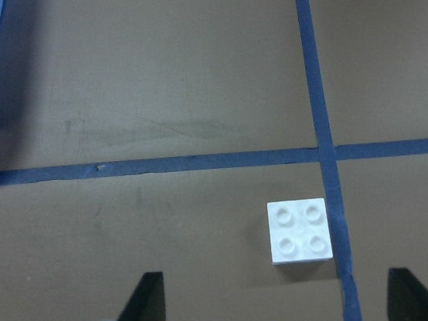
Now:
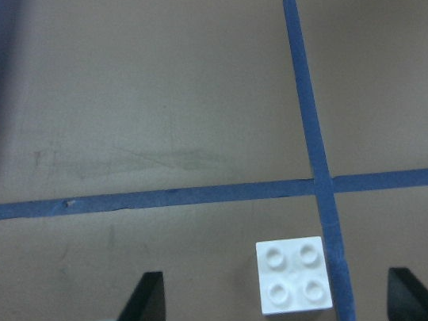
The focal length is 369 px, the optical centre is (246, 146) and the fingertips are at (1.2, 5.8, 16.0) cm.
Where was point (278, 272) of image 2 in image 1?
[286, 228]
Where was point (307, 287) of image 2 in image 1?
[311, 240]
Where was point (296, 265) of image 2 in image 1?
[301, 223]
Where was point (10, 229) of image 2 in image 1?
[49, 189]
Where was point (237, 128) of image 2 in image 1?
[249, 100]
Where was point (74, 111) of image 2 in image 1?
[98, 83]
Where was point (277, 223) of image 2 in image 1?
[285, 186]
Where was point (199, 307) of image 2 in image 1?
[217, 257]
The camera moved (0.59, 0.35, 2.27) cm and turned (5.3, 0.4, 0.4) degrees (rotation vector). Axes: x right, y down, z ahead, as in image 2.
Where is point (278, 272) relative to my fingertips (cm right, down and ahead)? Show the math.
Match in image 1: (286, 228)
Lens distortion: small
With the camera's turn undone = (286, 228) rotated by (-5.3, -0.4, -0.4) degrees = (285, 264)
Disparity in y = 264 − 272 = -8 px, too small to triangulate
Depth by eye ≈ 17.1 cm
Right of the camera = (x − centre x) × depth / focal length = (278 − 246) × 17.1 / 369 = 1.5 cm
Down from the camera = (y − centre y) × depth / focal length = (272 − 146) × 17.1 / 369 = 5.8 cm
Offset = (right, down, depth) − fingertips = (1.5, 5.8, 17.1) − (1.2, 5.8, 16.0) = (0.3, 0.0, 1.1) cm
Would closing now pinch that exact spot? maybe
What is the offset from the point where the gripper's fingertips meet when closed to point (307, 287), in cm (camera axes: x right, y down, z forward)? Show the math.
Match in image 1: (311, 240)
Lens distortion: small
With the camera's turn undone = (311, 240) rotated by (-5.3, -0.4, -0.4) degrees = (311, 277)
Disparity in y = 277 − 287 = -10 px
Pixels from centre = 277 − 146 = 131 px
Depth = (focal length × move down − pixels from centre × move ahead) / disparity = (369 × 0.35 − 131 × 2.27) / (-10) = (129.15 − 297.37) / (-10) = -168.22 / (-10) = 16.8 cm
Right of the camera = (x − centre x) × depth / focal length = (307 − 246) × 16.8 / 369 = 2.8 cm
Down from the camera = (y − centre y) × depth / focal length = (287 − 146) × 16.8 / 369 = 6.4 cm
Offset = (right, down, depth) − fingertips = (2.8, 6.4, 16.8) − (1.2, 5.8, 16.0) = (1.6, 0.6, 0.8) cm
Would closing now pinch that exact spot? maybe
